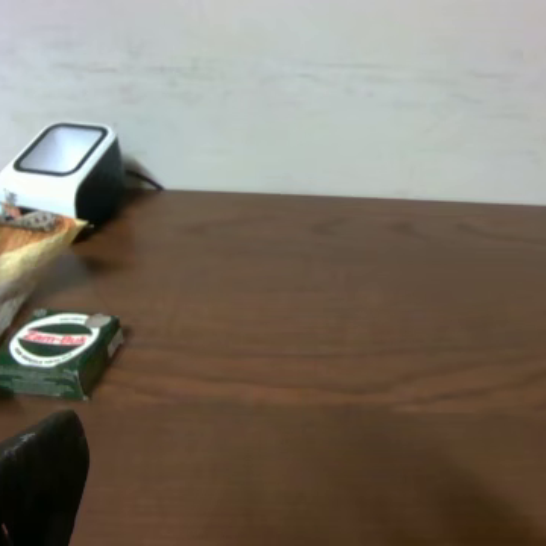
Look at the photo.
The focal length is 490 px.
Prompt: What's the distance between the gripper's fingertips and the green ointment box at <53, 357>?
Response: 282 mm

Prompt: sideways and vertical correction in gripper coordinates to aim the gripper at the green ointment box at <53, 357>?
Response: left by 176 mm, then down by 110 mm

